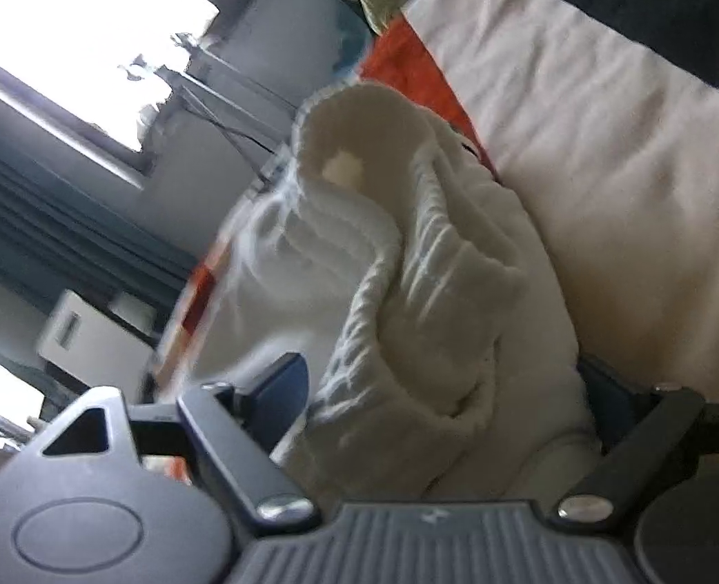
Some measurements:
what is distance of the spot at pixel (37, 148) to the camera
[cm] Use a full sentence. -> Relative to the camera, the spot at pixel (37, 148) sits at a depth of 182 cm.
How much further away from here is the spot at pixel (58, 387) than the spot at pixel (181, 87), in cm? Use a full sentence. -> The spot at pixel (58, 387) is more remote from the camera than the spot at pixel (181, 87) by 40 cm.
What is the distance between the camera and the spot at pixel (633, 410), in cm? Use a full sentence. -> From the look of it, the spot at pixel (633, 410) is 9 cm from the camera.
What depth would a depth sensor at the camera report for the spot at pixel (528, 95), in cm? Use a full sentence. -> The spot at pixel (528, 95) lies at roughly 30 cm from the camera.
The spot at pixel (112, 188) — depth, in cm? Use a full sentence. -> The spot at pixel (112, 188) sits 195 cm from the camera.
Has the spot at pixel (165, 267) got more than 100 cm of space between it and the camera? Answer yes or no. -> yes
